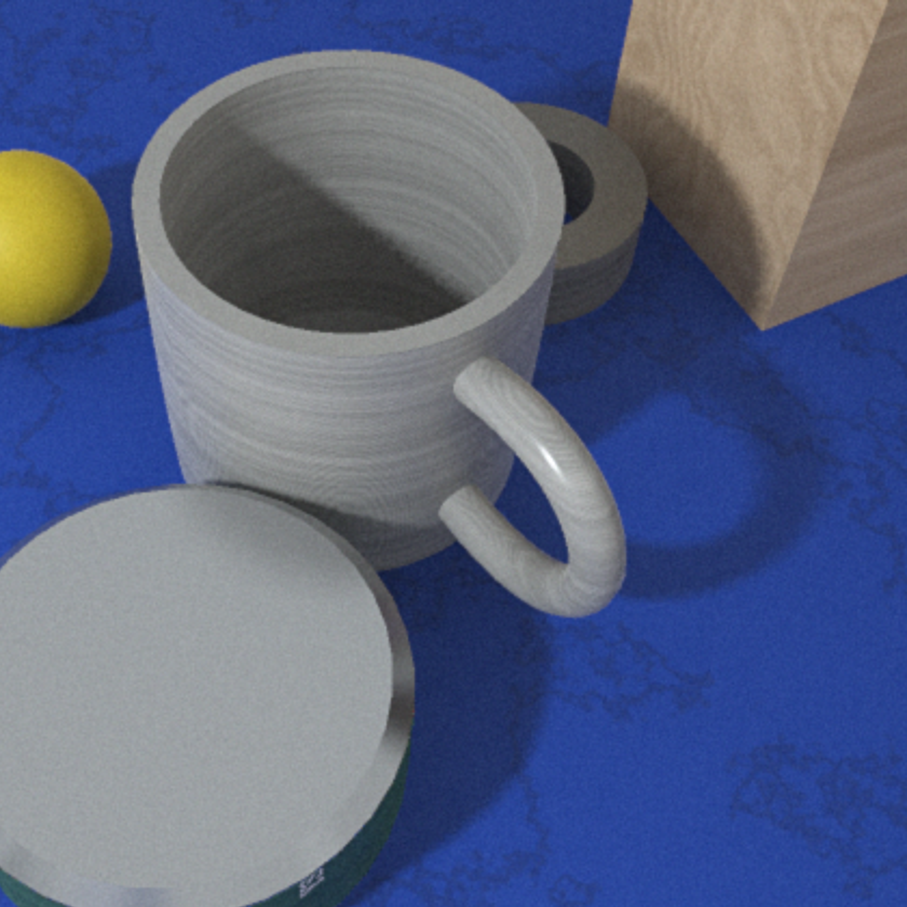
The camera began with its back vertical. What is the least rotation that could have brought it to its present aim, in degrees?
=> 54°
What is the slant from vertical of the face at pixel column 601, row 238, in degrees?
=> 89°
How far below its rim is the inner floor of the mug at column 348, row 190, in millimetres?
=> 69 mm
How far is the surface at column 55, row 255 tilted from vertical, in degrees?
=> 28°
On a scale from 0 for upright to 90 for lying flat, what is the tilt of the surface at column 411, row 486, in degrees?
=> 1°
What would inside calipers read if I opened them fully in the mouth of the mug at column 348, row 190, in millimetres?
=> 69 mm
